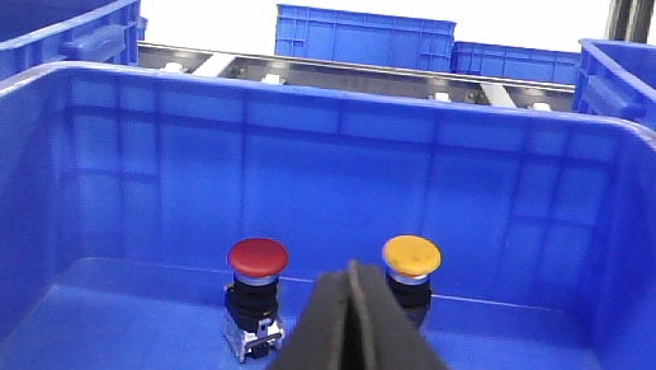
In a left-right flipped copy of this picture, which side would the red button @ (255, 256) be on relative to the yellow button @ (413, 256), right or left?
Right.
To switch this shot from landscape to portrait, suppose you rotate it a quarter turn to the left, counterclockwise. Would the red button @ (255, 256) then sit above or below the yellow button @ (413, 256)?
Below.
